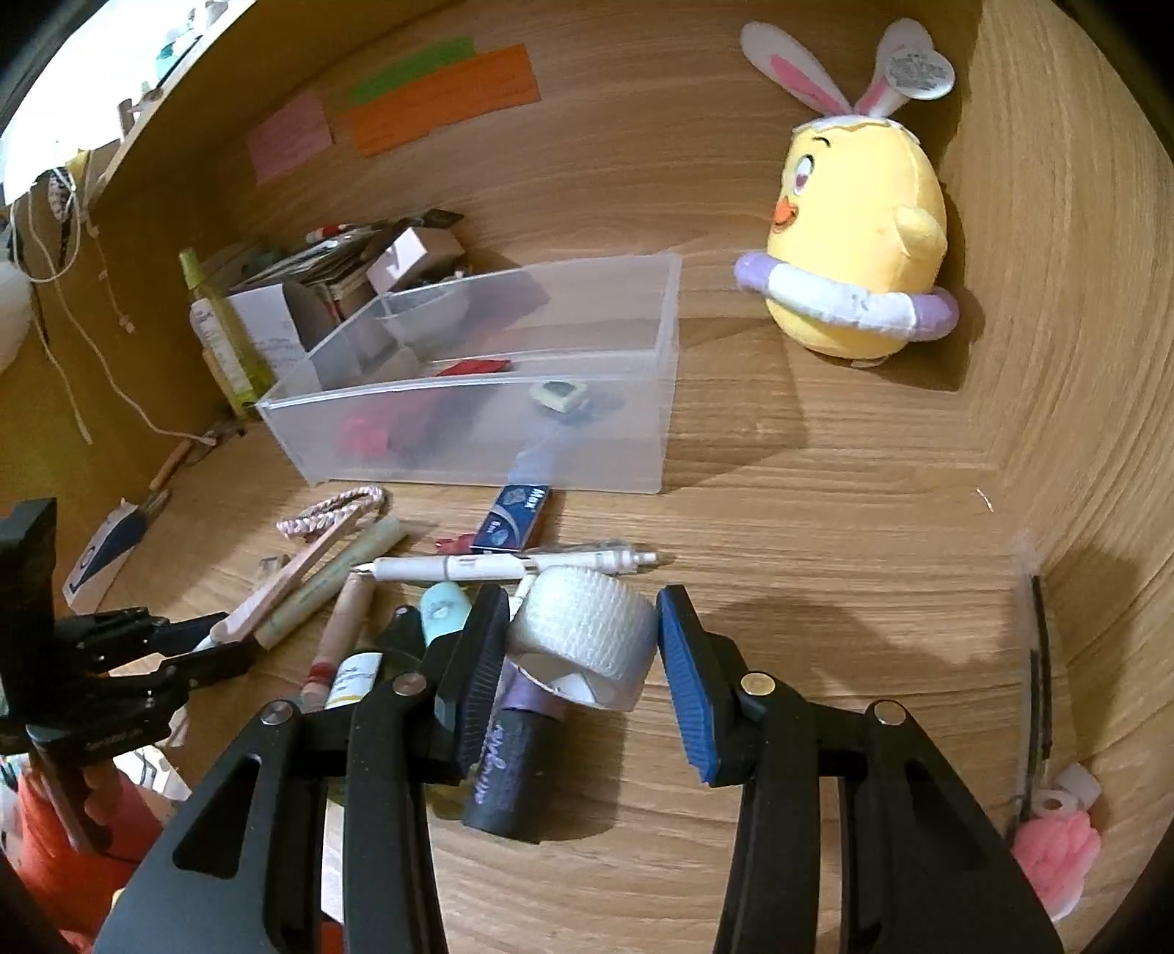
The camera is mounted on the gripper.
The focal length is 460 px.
Q: When the yellow plush chick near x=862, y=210 and the white tape roll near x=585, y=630 are slid together sideways, which edge of the white tape roll makes contact, left or right?
A: right
Q: Which way, left or right in the camera view, would the yellow plush chick need to slide to close the horizontal gap with the white tape roll?
A: left
Q: Suppose you skip the white tape roll except when it is farther from the camera than the yellow plush chick. Do you skip the white tape roll?
A: yes
Q: After rotating the image 180 degrees, would the white tape roll be shown higher than the yellow plush chick?
A: yes
